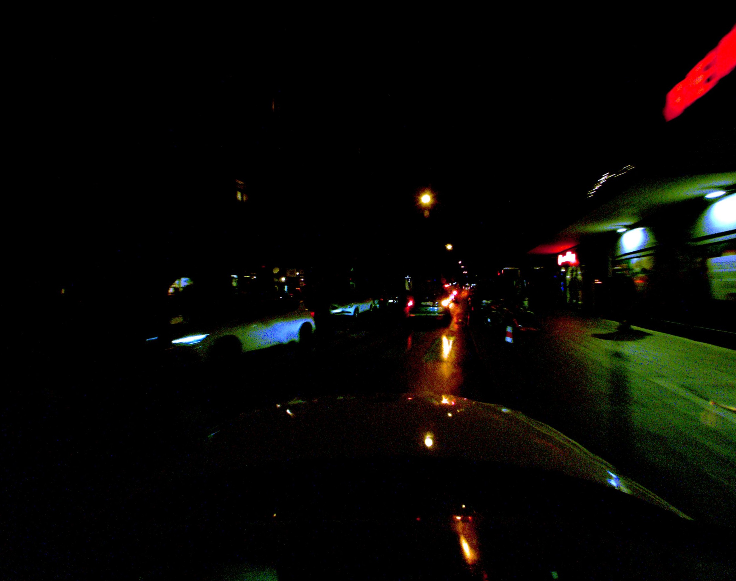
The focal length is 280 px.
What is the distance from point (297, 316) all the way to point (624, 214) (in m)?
10.3

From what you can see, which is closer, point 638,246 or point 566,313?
point 638,246

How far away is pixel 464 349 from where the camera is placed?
22.5ft

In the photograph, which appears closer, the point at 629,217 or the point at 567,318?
the point at 629,217

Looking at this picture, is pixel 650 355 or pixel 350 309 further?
pixel 350 309

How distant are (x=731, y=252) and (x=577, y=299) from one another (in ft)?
36.4

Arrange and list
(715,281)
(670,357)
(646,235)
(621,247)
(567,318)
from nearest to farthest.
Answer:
(670,357) → (715,281) → (646,235) → (621,247) → (567,318)

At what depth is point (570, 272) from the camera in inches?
658

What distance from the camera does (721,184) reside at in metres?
5.79

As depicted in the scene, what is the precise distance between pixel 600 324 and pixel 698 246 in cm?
347

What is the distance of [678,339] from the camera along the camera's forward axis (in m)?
6.59

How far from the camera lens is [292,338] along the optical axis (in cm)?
785

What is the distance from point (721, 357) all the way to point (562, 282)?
43.7ft

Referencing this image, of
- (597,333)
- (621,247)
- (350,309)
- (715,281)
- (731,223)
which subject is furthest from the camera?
(350,309)

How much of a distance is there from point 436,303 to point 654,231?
7.23 metres

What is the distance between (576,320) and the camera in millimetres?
10563

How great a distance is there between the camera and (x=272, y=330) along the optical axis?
701 cm

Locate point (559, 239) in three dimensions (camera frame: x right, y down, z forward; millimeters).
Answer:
(8842, -2332, 13084)

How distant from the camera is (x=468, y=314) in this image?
1384 centimetres

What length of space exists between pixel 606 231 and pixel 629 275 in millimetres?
3545

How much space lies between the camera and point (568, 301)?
54.9ft

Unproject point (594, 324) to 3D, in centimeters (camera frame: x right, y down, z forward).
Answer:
(752, 120, 937)

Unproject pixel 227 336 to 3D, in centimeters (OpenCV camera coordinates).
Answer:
(-312, 102, 591)
